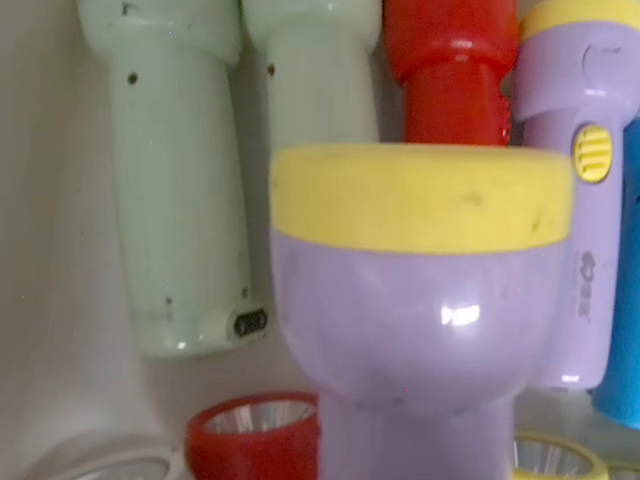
[INFO] depth at the spot at column 173, row 56: 0.14 meters
[INFO] the flashlights seen at column 162, row 174 camera distance: 0.14 meters
[INFO] Euclidean the spot at column 607, row 316–the spot at column 133, row 309: 0.15 meters
[INFO] nearer of the spot at column 607, row 316 and the spot at column 139, row 391: The spot at column 607, row 316
[INFO] range to the spot at column 151, row 204: 0.14 meters
